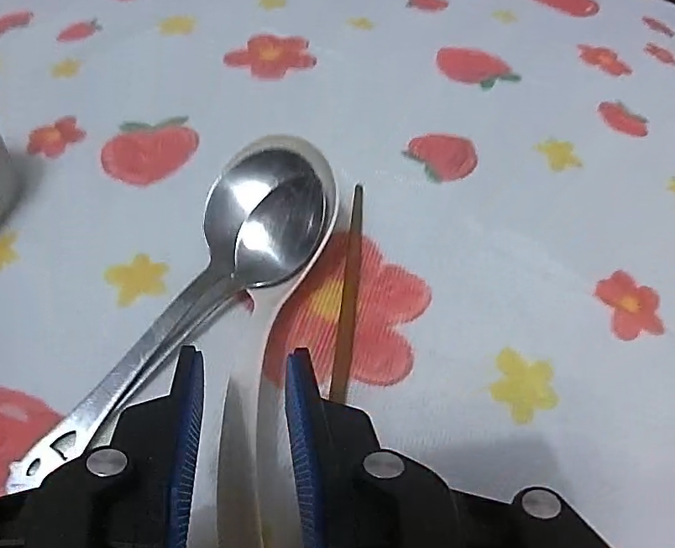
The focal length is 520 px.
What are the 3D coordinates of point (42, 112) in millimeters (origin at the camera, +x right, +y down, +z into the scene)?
(-171, -95, 258)

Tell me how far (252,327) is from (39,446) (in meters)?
0.084

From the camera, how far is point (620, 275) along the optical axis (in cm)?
20.1

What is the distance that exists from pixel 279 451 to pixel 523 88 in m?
0.247

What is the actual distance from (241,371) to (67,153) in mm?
159

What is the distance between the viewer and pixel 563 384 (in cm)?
17.1

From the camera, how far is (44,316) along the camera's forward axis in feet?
0.577

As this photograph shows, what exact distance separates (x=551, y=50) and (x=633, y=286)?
0.664 ft

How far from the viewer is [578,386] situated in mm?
170

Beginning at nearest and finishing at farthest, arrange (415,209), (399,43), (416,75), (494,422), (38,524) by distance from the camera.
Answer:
1. (38,524)
2. (494,422)
3. (415,209)
4. (416,75)
5. (399,43)

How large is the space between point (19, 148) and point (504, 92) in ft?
0.911

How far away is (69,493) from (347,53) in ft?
0.959

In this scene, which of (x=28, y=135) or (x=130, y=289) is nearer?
(x=130, y=289)

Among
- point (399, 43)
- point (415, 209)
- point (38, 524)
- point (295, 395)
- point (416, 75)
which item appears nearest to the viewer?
point (38, 524)

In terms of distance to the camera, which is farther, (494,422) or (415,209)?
(415,209)

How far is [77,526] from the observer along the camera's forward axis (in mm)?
61

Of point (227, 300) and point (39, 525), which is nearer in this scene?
point (39, 525)

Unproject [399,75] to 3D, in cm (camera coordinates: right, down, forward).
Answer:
(3.9, -11.4, 28.5)

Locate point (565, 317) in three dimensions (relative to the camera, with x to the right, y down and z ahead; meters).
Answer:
(0.089, 0.018, 0.188)

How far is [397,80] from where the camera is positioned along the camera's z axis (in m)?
0.281

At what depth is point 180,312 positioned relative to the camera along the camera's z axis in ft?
0.569

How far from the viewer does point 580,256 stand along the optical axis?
0.207 m

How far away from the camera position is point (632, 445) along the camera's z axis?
15.6cm
